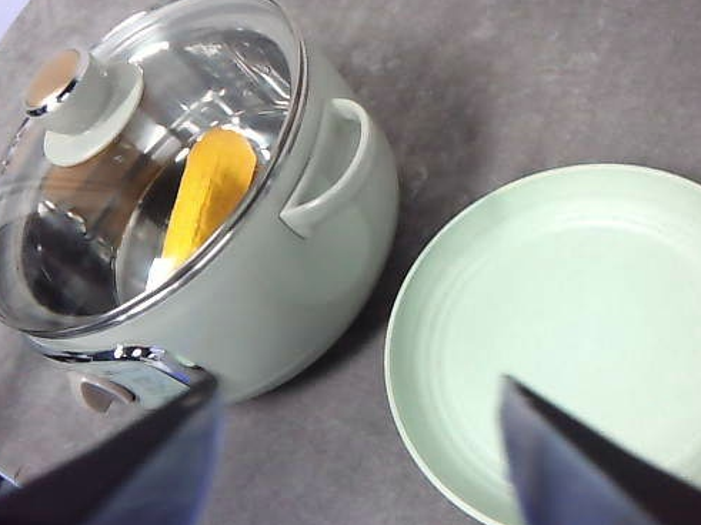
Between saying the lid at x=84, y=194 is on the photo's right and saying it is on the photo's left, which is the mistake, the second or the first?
the first
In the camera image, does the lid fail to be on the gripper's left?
no
